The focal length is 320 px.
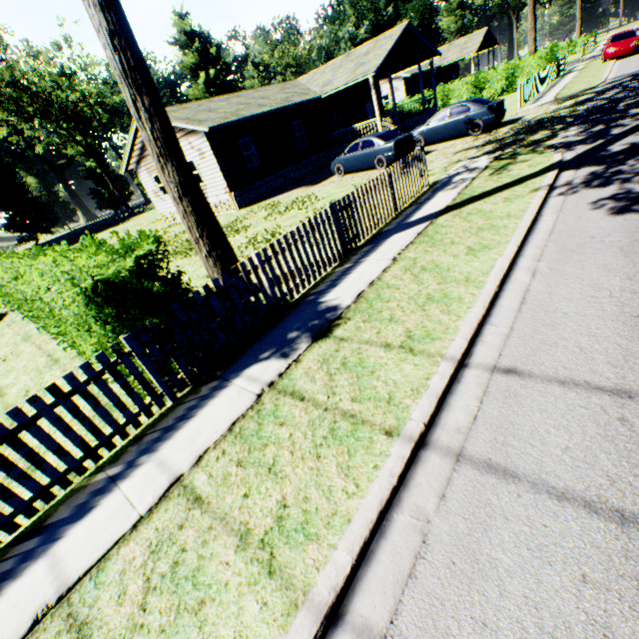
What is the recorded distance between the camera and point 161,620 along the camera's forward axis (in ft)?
7.99

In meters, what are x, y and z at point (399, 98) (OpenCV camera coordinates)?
(10.08, -27.73, 40.06)

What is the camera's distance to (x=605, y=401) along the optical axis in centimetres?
289

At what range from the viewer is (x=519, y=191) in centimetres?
760

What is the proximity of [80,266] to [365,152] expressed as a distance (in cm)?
1469

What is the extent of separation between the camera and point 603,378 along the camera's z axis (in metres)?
3.08

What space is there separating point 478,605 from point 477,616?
6 cm

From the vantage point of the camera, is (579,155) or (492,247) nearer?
(492,247)

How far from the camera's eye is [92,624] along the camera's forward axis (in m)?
2.56

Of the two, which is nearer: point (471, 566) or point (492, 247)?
point (471, 566)

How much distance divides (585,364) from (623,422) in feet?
2.37

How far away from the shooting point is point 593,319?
3736mm

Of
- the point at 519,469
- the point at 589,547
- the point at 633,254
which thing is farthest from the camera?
the point at 633,254

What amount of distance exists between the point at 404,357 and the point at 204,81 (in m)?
66.9

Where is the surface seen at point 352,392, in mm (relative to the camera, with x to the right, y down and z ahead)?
(398, 873, 3799)

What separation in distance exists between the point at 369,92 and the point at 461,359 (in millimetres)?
32284

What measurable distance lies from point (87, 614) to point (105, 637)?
1.06 ft

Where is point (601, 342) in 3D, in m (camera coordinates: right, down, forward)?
(3.03, 0.25, 3.43)

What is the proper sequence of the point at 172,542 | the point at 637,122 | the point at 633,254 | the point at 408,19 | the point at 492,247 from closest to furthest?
1. the point at 172,542
2. the point at 633,254
3. the point at 492,247
4. the point at 637,122
5. the point at 408,19

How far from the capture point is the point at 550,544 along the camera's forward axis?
2.19 metres

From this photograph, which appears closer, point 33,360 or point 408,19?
point 33,360

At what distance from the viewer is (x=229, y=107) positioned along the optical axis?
20.3 meters

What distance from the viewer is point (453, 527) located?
8.04 feet
